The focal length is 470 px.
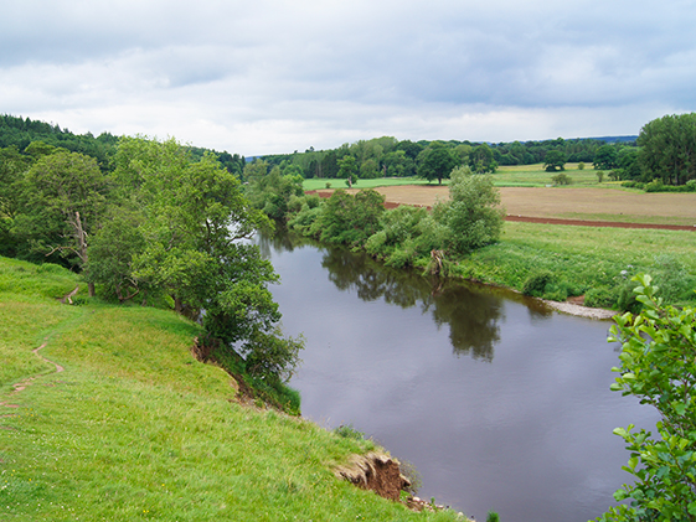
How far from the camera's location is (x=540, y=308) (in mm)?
39962

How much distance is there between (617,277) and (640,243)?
12.2 metres

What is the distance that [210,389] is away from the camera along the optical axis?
19.5m

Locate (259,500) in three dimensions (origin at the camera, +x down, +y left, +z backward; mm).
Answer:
(5507, 2042, -10712)

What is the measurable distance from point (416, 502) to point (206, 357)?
43.8 ft

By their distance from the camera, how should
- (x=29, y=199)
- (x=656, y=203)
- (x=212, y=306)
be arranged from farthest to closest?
(x=656, y=203), (x=29, y=199), (x=212, y=306)

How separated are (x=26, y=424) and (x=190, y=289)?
13245 millimetres

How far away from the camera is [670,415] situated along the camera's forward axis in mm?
5735

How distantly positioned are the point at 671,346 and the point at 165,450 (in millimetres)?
11353

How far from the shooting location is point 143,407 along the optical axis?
14738 mm

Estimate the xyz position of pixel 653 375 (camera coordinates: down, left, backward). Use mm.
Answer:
(1247, -3304, -5495)

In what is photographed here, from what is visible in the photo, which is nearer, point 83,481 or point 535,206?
point 83,481

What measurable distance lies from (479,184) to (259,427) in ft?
148

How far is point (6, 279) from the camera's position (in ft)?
98.2

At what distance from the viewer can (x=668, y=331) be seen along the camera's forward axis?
5.29m

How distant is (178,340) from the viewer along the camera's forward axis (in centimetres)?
2408

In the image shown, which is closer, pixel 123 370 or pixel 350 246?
pixel 123 370

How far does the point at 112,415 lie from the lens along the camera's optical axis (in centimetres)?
1354

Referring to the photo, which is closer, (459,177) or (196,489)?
(196,489)

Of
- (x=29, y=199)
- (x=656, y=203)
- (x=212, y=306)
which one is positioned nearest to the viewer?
(x=212, y=306)

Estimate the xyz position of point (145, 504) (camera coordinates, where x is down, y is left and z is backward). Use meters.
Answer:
(5.01, 4.16, -9.36)

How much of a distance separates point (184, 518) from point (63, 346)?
602 inches

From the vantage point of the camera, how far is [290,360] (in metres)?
24.6
